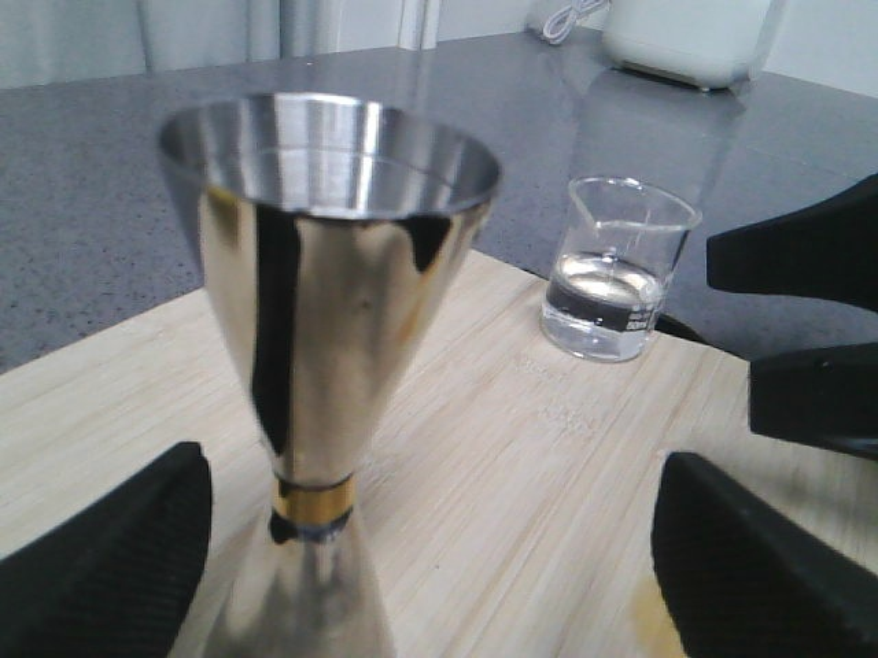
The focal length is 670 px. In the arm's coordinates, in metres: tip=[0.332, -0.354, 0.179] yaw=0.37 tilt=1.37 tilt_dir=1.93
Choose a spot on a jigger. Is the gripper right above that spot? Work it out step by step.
Jigger: pixel (325, 344)
Spot straight below the gripper: (437, 493)
Error right in the picture ≈ -0.019 m
Error up in the picture ≈ -0.012 m (measured parallel to the ground, though from here the point appears above the landing spot)
Picture right, in the arm's axes = (cos(yaw), sin(yaw)) = (cos(0.37), sin(0.37)) = (0.932, 0.362)
Picture up, in the arm's axes = (-sin(yaw), cos(yaw)) = (-0.362, 0.932)
Move = error right × picture right + error up × picture up = -0.019 × (0.932, 0.362) + (-0.012) × (-0.362, 0.932) = (-0.013, -0.018) m
Target = tip + move = (0.332, -0.354) + (-0.013, -0.018) = (0.319, -0.372) m
Length of the move = √((-0.013)² + (-0.018)²) = 0.022 m
Lined up (within 0.02 m)? 0.022 ≥ 0.02, so no
